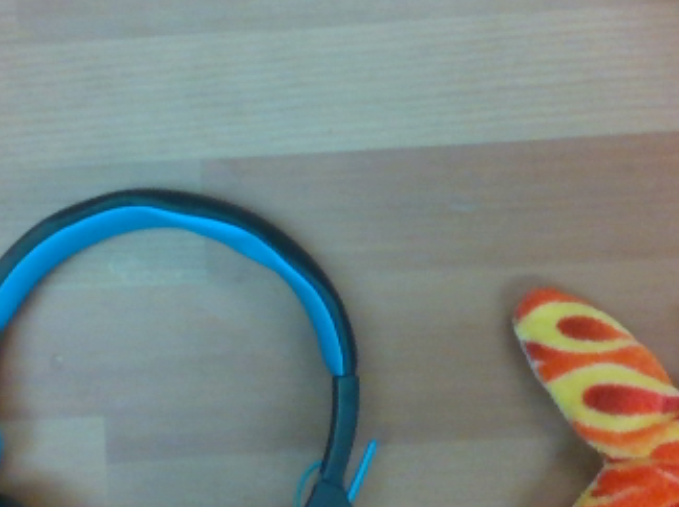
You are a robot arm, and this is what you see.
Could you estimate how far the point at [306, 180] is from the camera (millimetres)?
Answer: 440
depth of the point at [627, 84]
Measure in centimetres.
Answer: 44.2
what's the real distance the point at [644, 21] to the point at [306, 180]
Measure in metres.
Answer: 0.129
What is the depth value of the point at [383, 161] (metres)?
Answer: 0.440
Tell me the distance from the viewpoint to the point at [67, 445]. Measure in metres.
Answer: 0.435
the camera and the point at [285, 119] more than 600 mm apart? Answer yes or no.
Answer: no
